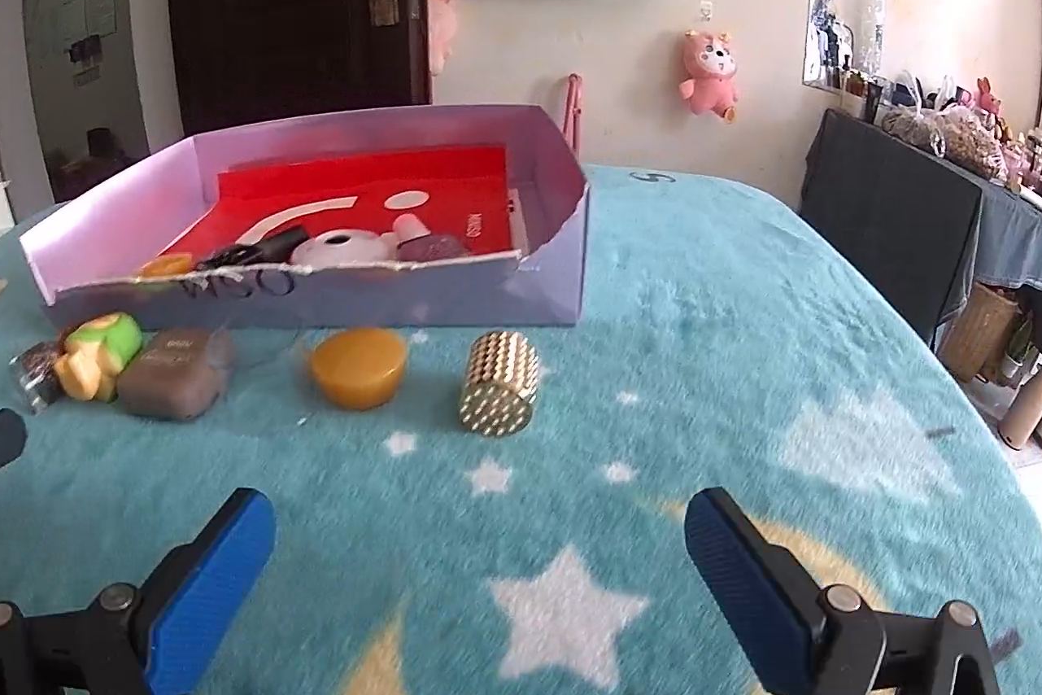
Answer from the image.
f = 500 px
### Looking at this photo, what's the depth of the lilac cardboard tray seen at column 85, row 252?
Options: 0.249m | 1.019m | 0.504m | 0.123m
0.249m

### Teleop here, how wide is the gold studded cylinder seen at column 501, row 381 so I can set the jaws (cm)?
2.4cm.

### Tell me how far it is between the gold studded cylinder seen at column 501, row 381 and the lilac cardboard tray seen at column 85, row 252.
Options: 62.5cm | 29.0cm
29.0cm

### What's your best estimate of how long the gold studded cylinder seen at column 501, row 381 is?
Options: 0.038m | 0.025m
0.038m

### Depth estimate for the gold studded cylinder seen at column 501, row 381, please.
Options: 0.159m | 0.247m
0.159m

